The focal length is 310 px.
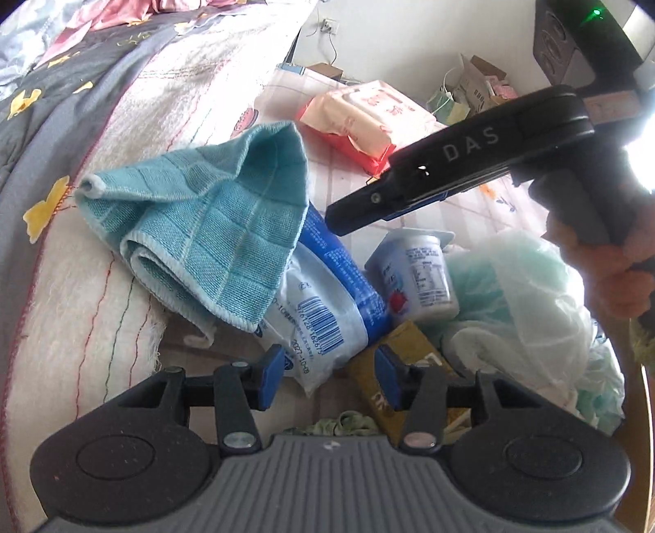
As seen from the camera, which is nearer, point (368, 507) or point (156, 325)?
point (368, 507)

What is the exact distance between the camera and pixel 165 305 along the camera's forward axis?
0.136m

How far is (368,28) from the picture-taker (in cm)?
124.0

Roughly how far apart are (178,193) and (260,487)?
0.138m

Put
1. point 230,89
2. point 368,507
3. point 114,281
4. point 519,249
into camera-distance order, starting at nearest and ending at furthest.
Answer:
point 368,507 → point 114,281 → point 519,249 → point 230,89

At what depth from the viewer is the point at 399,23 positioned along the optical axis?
3.917 ft

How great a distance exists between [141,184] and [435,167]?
0.435 ft

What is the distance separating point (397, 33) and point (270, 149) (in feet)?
5.657

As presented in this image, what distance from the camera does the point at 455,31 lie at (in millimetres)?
1184

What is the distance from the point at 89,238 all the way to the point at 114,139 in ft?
0.411

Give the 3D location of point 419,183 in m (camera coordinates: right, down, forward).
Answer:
(0.031, -0.034, 0.101)

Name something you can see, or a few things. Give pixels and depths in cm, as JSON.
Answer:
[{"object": "crumpled teal checked cloth", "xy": [213, 230], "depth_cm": 15.9}, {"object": "pale green plastic bag", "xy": [524, 295], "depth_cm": 17.2}, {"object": "white yogurt cup", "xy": [422, 275], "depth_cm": 20.6}, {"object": "blue-and-white soft pack", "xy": [328, 304], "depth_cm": 17.6}, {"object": "brown carton", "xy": [409, 345], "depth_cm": 17.9}]

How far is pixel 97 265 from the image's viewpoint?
12.1 cm

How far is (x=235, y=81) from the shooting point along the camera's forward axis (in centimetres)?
26.8

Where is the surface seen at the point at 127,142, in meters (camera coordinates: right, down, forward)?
(-0.162, -0.109, 0.185)

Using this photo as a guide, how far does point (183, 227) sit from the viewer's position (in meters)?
0.144

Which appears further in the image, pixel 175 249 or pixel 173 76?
pixel 173 76

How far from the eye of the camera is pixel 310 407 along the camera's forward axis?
18.5cm
